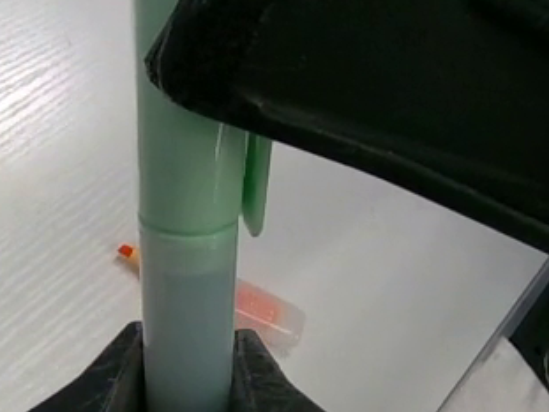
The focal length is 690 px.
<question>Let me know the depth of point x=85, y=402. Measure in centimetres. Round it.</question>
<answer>Roughly 9 centimetres.</answer>
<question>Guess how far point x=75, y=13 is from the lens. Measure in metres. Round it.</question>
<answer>Around 0.36 metres.</answer>
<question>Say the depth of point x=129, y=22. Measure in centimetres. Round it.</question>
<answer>37 centimetres or so.</answer>
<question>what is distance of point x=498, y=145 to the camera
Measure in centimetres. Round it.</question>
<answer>Close to 9 centimetres.</answer>
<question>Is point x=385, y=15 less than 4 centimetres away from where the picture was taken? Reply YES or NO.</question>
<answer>NO</answer>
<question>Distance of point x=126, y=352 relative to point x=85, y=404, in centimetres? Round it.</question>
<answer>I'd say 2 centimetres.</answer>
